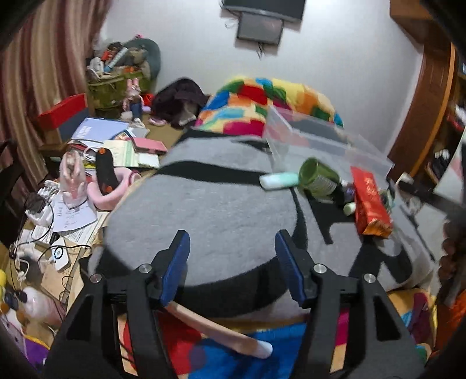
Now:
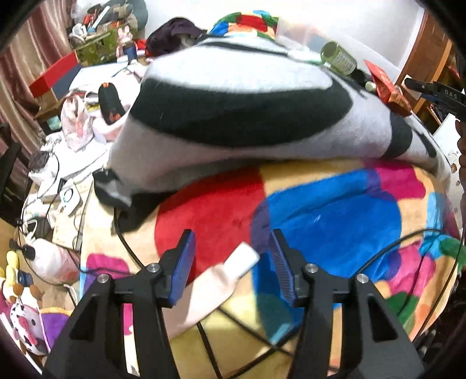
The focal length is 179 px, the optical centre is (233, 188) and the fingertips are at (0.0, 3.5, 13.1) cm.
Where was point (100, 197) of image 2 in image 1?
[83, 277]
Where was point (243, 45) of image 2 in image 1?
[216, 165]
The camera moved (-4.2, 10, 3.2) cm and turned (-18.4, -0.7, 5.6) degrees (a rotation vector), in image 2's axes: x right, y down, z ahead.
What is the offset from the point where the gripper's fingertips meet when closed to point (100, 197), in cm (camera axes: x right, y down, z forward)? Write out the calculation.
Match in image 1: (83, 277)
Lens distortion: too large to triangulate
Depth ≈ 20.7 cm
Right of the camera ≈ -19.2 cm
Down from the camera ≈ 1.4 cm
From the fingertips = (right, down, depth) − fingertips = (-19.2, 1.4, 20.7) − (0.0, 3.5, 13.1) = (-19.2, -2.1, 7.6) cm
If I closed now, would that point be between the fingertips? no
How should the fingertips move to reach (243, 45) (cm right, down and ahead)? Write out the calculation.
Match in image 1: (216, 165)
Lens distortion: too large to triangulate
Depth ≈ 20.2 cm
Right of the camera ≈ 1.6 cm
Down from the camera ≈ -21.0 cm
From the fingertips = (right, down, depth) − fingertips = (1.6, -21.0, 20.2) − (0.0, 3.5, 13.1) = (1.6, -24.5, 7.1) cm
If I closed now, would that point be between the fingertips? no
